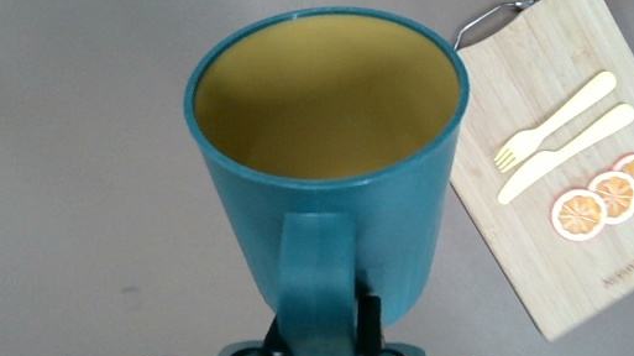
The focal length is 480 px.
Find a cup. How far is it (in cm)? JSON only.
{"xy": [324, 111], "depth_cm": 18.2}
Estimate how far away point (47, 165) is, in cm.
50.3
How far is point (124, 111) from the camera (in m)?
0.504
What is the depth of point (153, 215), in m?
0.514
